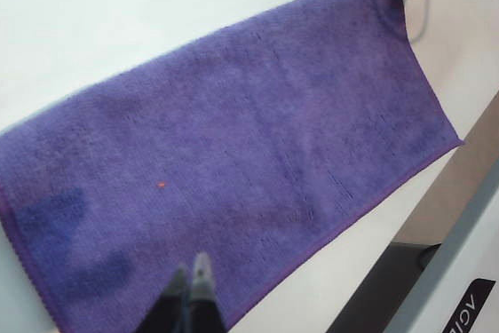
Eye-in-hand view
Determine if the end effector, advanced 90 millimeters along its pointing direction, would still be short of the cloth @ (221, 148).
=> yes
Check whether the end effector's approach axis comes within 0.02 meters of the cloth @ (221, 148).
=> no
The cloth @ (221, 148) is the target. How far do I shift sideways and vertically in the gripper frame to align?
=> right: 4 millimeters and down: 42 millimeters
